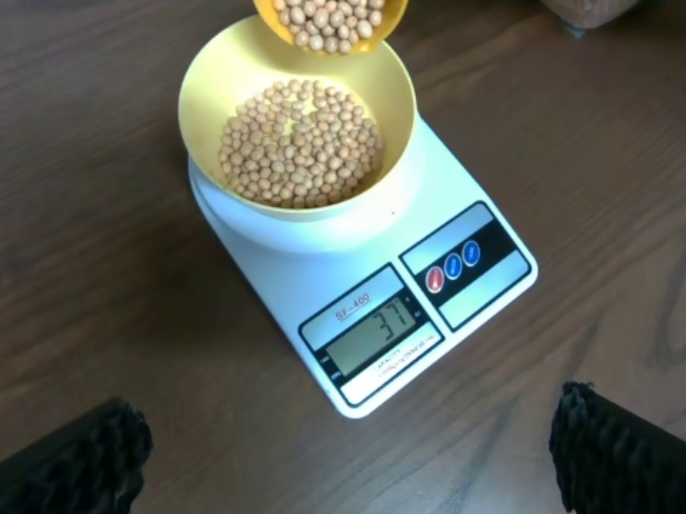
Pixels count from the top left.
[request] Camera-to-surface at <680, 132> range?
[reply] 0.345 metres
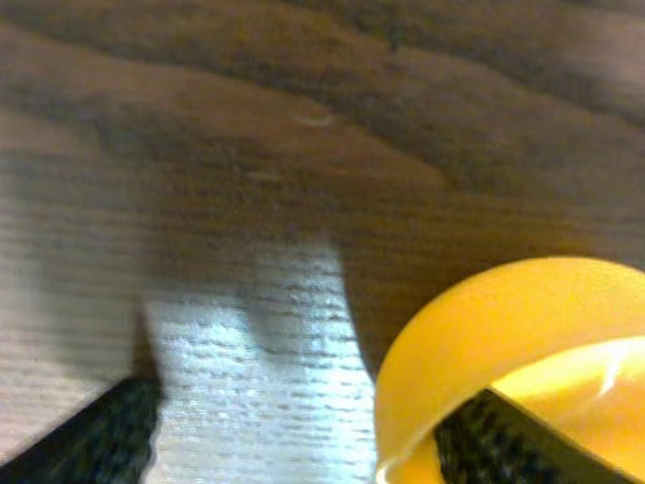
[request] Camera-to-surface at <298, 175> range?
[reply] 0.075 metres
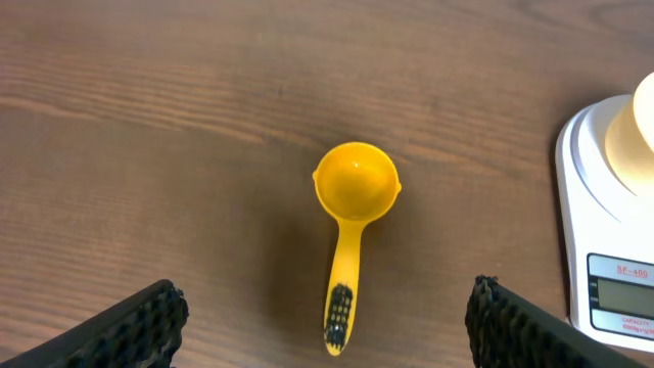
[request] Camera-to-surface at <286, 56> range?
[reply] 0.349 metres
